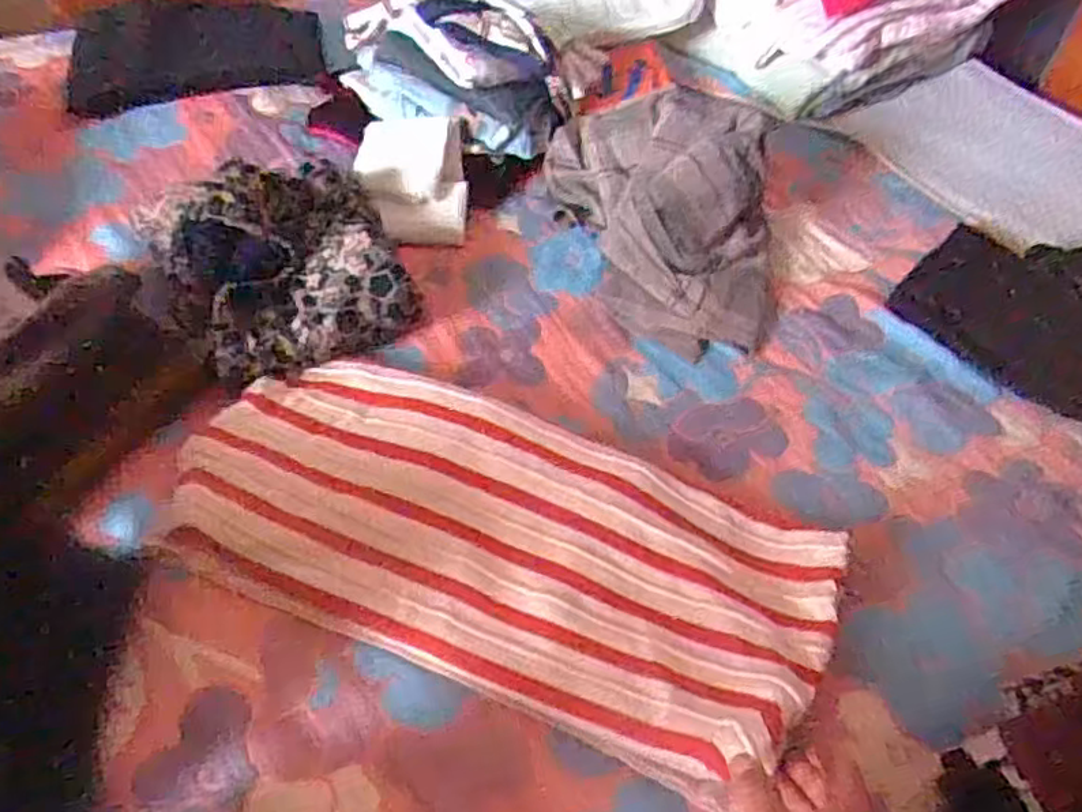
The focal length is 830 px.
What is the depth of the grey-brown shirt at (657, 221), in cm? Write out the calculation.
Edges: (678, 85), (680, 355)
True size ≈ 27.3 cm
Size in pixels = √((680 - 678)² + (355 - 85)²) = 270 px
Depth = focal length · true size / size in pixels = 830 · 27.3 / 270 = 83.9 cm
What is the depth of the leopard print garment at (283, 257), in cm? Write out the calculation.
Edges: (223, 162), (327, 361)
True size ≈ 20.1 cm
Size in pixels = √((327 - 223)² + (361 - 162)²) = 225 px
Depth = focal length · true size / size in pixels = 830 · 20.1 / 225 = 74.1 cm
